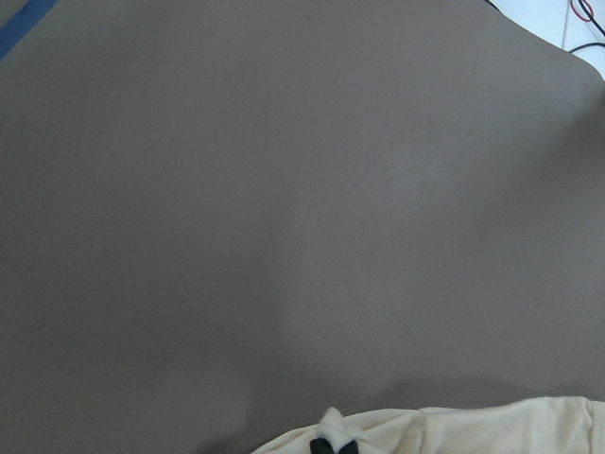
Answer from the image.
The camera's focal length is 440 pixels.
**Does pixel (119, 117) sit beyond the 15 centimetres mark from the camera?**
Yes.

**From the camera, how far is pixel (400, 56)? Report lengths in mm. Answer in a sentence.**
The depth of pixel (400, 56) is 296 millimetres.

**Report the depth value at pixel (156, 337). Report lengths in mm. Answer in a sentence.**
The distance from the camera to pixel (156, 337) is 191 millimetres.

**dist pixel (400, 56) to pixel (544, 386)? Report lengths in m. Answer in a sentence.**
From pixel (400, 56) to pixel (544, 386) it is 0.22 metres.

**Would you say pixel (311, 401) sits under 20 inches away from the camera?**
Yes.

